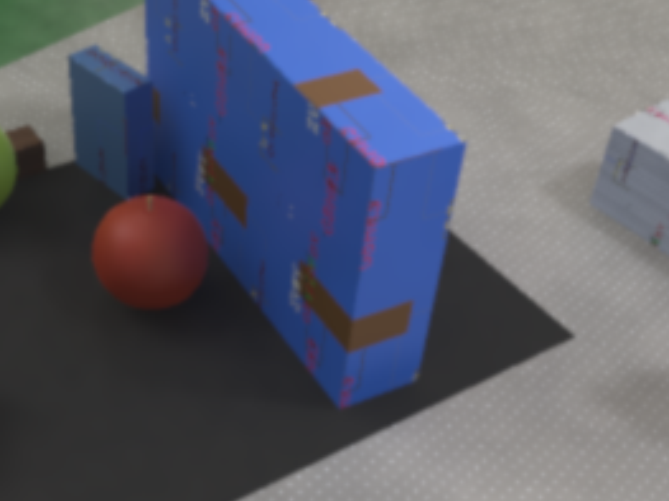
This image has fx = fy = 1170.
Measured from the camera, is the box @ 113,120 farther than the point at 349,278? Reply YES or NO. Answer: YES
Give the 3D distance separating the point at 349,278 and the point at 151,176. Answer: 26.3 centimeters
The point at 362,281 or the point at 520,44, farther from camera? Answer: the point at 520,44
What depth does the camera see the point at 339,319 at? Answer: 69.4 centimeters
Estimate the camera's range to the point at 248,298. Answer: 80.0 centimeters
